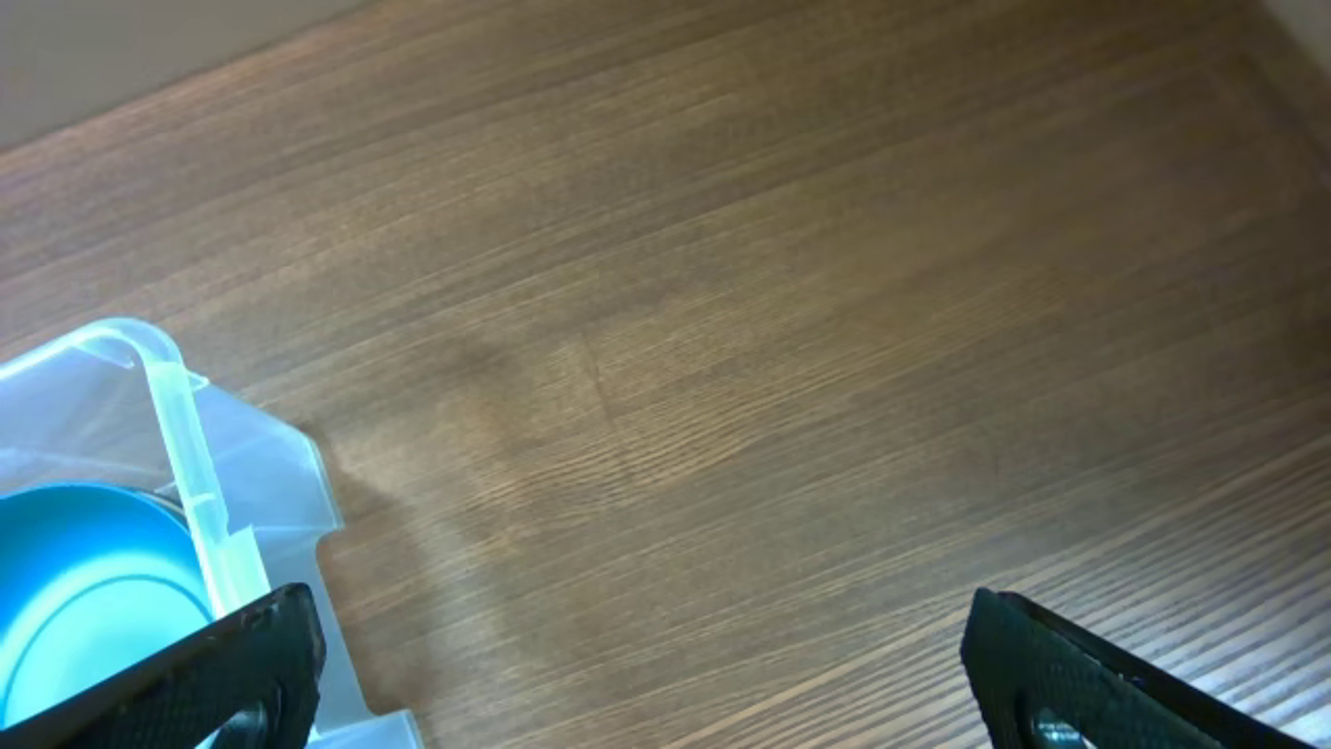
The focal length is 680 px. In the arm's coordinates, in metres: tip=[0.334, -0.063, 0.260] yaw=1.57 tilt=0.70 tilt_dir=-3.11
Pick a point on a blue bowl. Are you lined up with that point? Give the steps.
Blue bowl: at (105, 593)
Going straight down, the gripper lands at: (674, 576)
Offset right in the image ~ -0.307 m
Offset up in the image ~ -0.012 m
Image right, in the arm's axes = (cos(yaw), sin(yaw)) = (cos(1.57), sin(1.57)) = (0.001, 1.000)
Image up, in the arm's axes = (-sin(yaw), cos(yaw)) = (-1.000, 0.001)
Move = offset right * image right + offset up * image up = -0.307 * (0.001, 1.000) + (-0.012) * (-1.000, 0.001) = (0.012, -0.307) m
Goal = tip + move = (0.334, -0.063) + (0.012, -0.307) = (0.346, -0.370) m
Length of the move = sqrt(0.012**2 + (-0.307)**2) = 0.307 m
Lined up (within 0.02 m)? 0.307 >= 0.02, so no
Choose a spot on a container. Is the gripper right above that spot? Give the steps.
Container: at (117, 419)
Going straight down, the gripper lands at: (674, 576)
Offset right in the image ~ -0.259 m
Offset up in the image ~ 0.069 m
Image right, in the arm's axes = (cos(yaw), sin(yaw)) = (cos(1.57), sin(1.57)) = (0.001, 1.000)
Image up, in the arm's axes = (-sin(yaw), cos(yaw)) = (-1.000, 0.001)
Move = offset right * image right + offset up * image up = -0.259 * (0.001, 1.000) + 0.069 * (-1.000, 0.001) = (-0.069, -0.259) m
Goal = tip + move = (0.334, -0.063) + (-0.069, -0.259) = (0.265, -0.322) m
Length of the move = sqrt((-0.069)**2 + (-0.259)**2) = 0.268 m
Lined up (within 0.02 m)? 0.268 >= 0.02, so no
